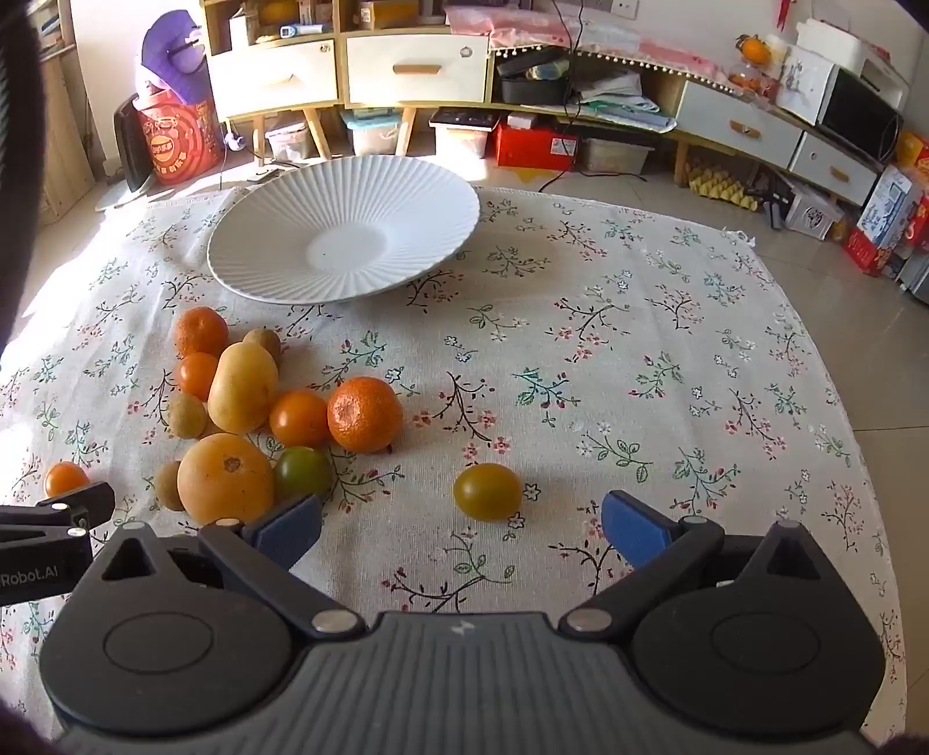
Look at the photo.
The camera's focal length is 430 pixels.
* **nearer to lens (the yellow-green tomato at pixel (488,491) / the big mandarin at pixel (201,329)):** The yellow-green tomato.
* **the smooth orange fruit at pixel (366,412)/the ribbed white plate closer to camera:** The smooth orange fruit.
* **the yellow-green fruit at pixel (243,389) depth from viewpoint:** 8 inches.
